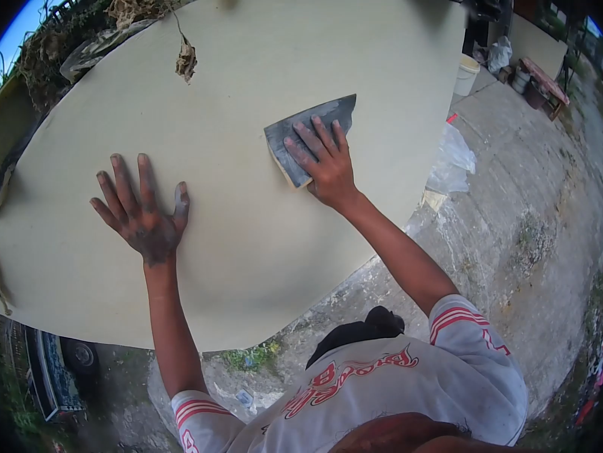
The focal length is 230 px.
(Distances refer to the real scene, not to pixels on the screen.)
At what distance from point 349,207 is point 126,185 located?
1.121ft

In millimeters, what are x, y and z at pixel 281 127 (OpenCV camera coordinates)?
(-29, -143, 313)

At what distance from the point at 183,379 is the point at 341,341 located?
0.384 metres

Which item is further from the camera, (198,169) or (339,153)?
(339,153)

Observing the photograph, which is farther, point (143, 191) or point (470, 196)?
point (470, 196)

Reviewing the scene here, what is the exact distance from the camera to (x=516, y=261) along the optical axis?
1162 mm

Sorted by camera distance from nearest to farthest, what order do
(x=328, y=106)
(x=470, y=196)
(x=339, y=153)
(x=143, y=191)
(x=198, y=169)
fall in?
1. (x=143, y=191)
2. (x=198, y=169)
3. (x=328, y=106)
4. (x=339, y=153)
5. (x=470, y=196)

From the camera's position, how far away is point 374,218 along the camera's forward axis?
39.4 centimetres

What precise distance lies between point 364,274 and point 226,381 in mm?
1424

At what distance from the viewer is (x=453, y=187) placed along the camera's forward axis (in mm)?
1183

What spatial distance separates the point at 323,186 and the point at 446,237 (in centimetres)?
124.2

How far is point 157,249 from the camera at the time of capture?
0.285 metres

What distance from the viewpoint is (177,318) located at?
323mm

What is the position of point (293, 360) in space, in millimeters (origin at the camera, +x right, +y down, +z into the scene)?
(-54, 929, 1429)

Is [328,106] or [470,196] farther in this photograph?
[470,196]

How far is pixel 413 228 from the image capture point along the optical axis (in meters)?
1.265

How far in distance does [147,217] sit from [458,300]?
0.466 metres

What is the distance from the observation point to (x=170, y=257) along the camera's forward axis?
31.2 cm

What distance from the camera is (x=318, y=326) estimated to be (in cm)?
141.7

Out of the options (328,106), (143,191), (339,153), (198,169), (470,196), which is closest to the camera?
(143,191)

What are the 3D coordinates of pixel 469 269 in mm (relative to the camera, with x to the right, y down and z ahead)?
(1085, 270, 1191)

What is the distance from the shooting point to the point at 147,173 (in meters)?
0.227

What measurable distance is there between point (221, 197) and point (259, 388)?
1.710 meters
